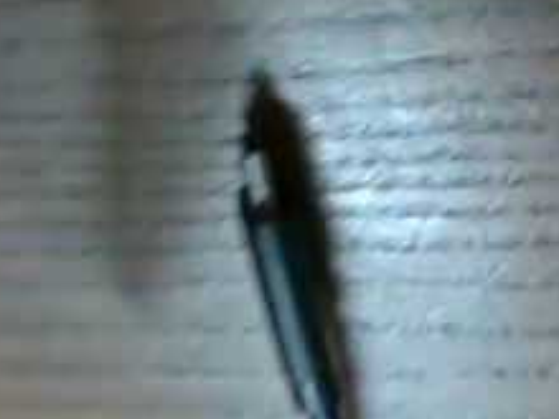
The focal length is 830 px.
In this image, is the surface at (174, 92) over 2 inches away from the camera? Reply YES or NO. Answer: YES
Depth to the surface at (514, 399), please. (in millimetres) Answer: Close to 113 millimetres.
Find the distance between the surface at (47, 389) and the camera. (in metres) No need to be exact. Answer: About 0.12 metres.
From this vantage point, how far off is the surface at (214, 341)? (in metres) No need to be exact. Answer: The depth is 0.11 metres.
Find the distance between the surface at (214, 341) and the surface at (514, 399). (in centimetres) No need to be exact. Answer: 4 centimetres
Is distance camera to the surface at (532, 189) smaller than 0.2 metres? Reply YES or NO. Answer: YES
